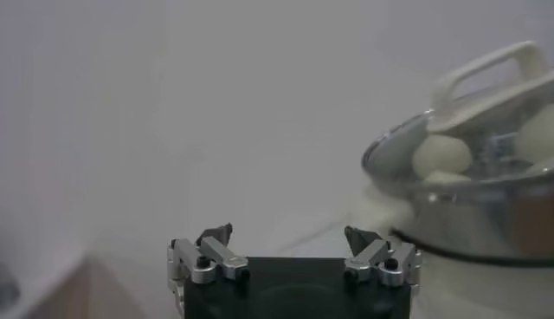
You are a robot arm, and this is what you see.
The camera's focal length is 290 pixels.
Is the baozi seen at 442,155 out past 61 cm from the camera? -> No.
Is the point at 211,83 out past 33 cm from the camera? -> Yes.
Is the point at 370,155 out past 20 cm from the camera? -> Yes.
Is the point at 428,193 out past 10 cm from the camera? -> Yes.
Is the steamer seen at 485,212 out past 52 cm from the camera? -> No.
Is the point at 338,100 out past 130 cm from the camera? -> No.
